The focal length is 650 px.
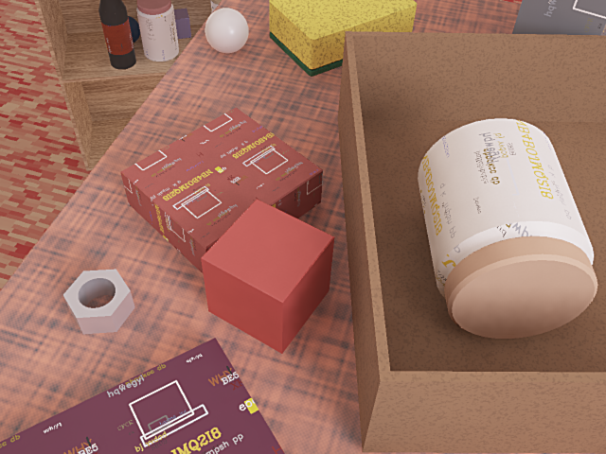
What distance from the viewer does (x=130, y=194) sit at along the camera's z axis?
0.418 meters

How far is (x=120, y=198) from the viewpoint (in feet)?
1.432

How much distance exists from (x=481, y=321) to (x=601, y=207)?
15.2 centimetres

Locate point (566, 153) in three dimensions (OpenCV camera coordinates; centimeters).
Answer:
(19.1, -5.3, 47.4)

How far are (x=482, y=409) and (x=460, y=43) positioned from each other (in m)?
0.258

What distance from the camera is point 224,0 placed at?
1.982 ft

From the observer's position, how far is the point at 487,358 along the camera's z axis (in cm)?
36.1

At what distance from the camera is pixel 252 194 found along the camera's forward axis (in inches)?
15.69

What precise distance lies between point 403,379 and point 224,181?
186 millimetres

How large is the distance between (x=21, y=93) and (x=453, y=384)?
1.916 meters

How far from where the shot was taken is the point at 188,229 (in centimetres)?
37.9

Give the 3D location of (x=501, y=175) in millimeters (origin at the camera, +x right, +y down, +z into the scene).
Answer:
(103, -27, 341)

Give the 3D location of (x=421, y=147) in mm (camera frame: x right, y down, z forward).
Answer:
(86, -58, 474)

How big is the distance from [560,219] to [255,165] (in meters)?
0.186

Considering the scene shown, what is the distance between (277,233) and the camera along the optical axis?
0.353 meters

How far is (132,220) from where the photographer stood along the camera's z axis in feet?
1.389

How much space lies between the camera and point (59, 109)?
1.863 m

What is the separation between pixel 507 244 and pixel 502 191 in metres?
0.032
